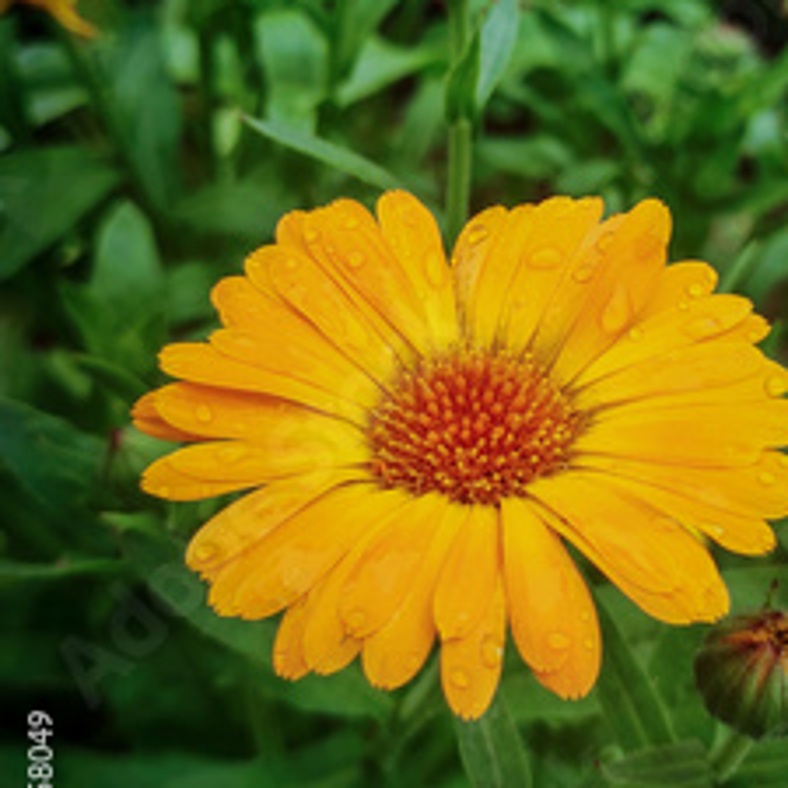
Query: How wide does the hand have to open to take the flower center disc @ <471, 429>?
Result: 1.8cm
